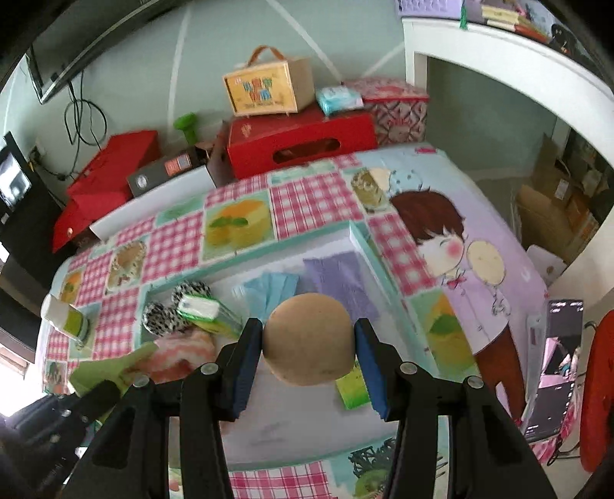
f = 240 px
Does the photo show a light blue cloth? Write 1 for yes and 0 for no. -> 1
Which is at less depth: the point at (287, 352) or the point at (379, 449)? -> point at (287, 352)
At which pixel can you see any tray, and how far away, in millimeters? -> (345, 248), 286 millimetres
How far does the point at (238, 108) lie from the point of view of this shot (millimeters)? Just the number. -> 510
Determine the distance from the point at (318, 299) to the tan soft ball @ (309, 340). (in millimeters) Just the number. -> 21
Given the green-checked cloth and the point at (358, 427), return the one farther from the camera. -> No green-checked cloth in this image
